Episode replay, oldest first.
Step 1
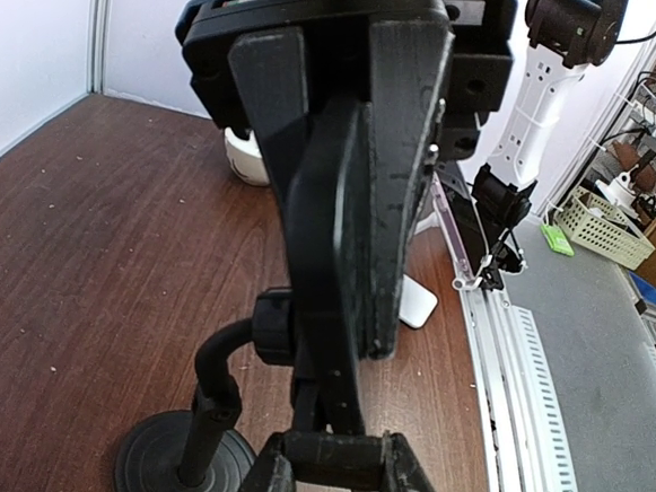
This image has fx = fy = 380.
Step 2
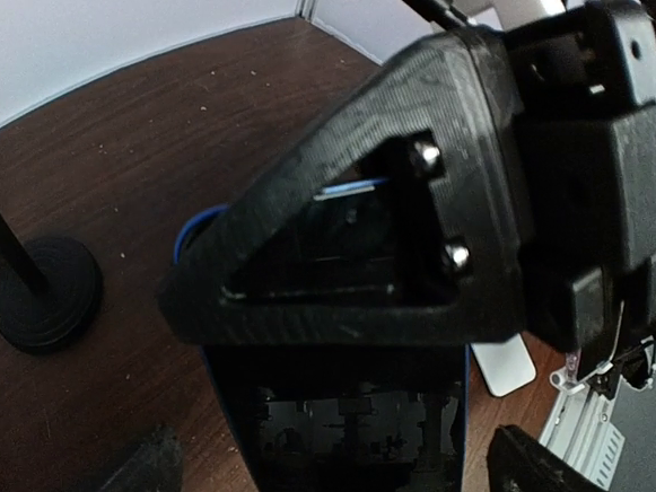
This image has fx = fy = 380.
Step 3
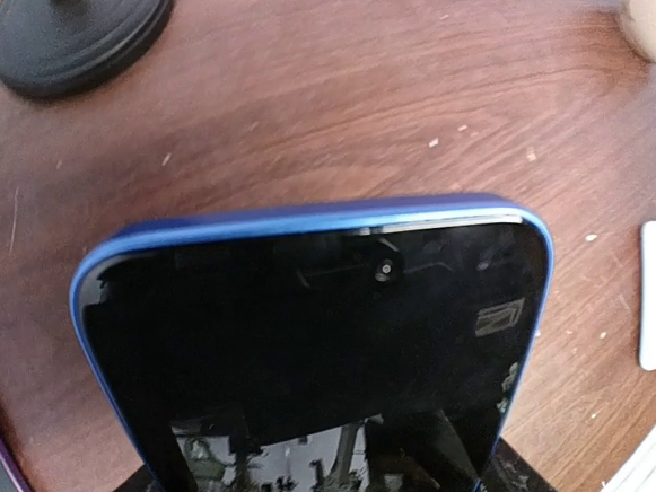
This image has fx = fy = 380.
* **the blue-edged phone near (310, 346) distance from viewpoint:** 5 cm.
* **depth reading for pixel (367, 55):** 18 cm.
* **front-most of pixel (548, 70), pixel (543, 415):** Pixel (543, 415).
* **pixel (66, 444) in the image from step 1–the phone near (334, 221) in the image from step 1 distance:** 31 cm.
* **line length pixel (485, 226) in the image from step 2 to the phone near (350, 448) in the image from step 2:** 8 cm.
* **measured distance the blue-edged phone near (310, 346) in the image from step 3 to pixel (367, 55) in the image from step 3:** 18 cm.
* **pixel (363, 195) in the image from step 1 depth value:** 7 cm.
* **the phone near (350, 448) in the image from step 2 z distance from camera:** 11 cm.
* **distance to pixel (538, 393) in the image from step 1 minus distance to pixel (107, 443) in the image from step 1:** 16 cm.
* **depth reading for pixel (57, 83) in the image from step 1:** 53 cm.
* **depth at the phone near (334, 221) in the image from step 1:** 5 cm.
